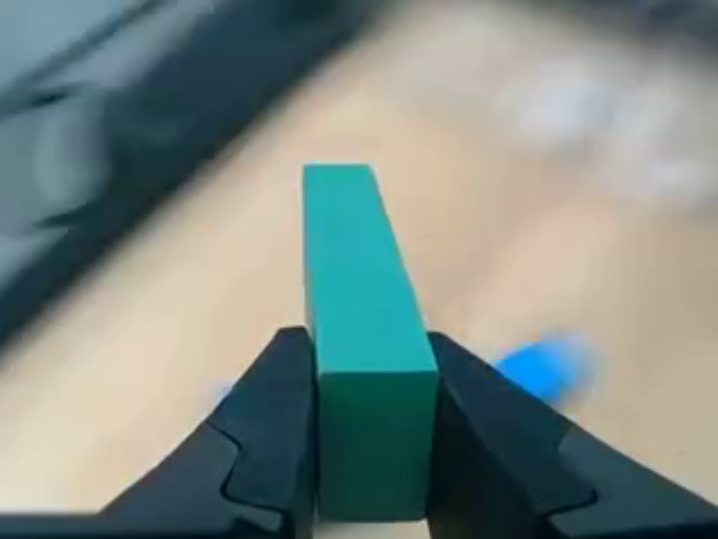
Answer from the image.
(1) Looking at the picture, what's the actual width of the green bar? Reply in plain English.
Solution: A grasp on the green bar requires a jaw opening of about 0.6 inches.
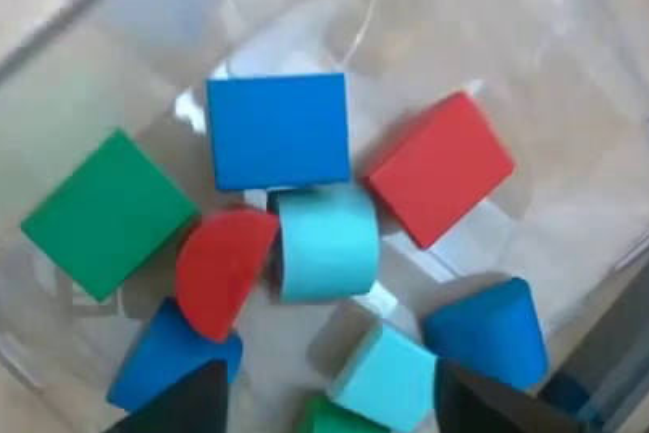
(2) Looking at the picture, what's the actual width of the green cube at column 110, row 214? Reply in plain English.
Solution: A grasp on the green cube at column 110, row 214 requires a jaw opening of about 1.5 inches.
